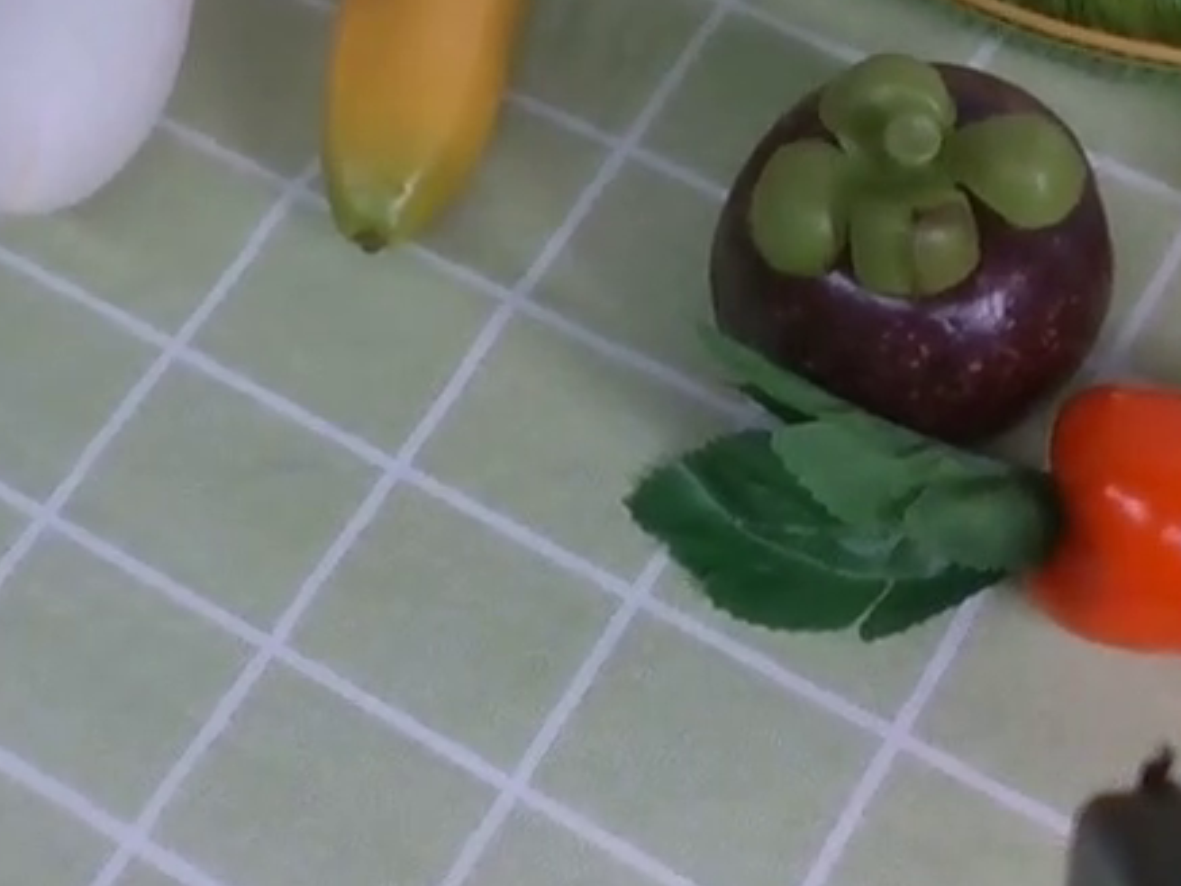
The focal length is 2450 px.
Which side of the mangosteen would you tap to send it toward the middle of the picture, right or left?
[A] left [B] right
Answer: B
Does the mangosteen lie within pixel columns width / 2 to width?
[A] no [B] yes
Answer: B
